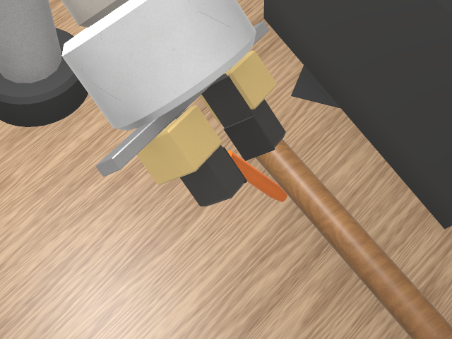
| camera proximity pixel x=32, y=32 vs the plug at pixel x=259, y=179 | the plug at pixel x=259, y=179 |
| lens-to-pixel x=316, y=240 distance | 589 millimetres |
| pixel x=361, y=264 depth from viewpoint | 552 millimetres |
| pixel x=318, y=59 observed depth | 667 millimetres |
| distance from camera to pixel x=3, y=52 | 618 millimetres |
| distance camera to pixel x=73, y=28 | 730 millimetres |
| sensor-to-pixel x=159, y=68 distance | 336 millimetres |
